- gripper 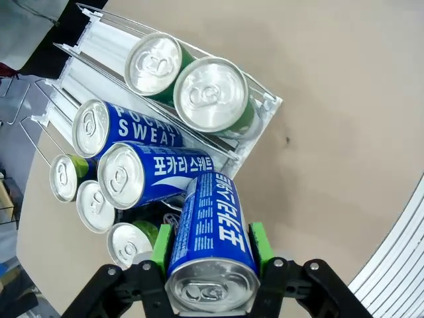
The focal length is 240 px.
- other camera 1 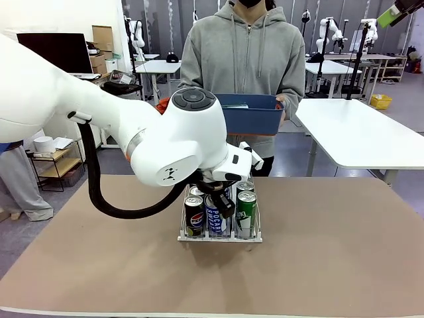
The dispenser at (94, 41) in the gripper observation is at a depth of 355 mm.
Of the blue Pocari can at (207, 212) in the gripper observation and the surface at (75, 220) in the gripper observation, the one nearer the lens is the blue Pocari can at (207, 212) in the gripper observation.
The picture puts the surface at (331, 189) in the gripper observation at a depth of 268 mm.
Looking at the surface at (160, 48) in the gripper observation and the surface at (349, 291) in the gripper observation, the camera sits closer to the surface at (349, 291) in the gripper observation.
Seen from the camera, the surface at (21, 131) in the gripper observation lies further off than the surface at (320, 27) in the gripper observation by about 1454 mm.
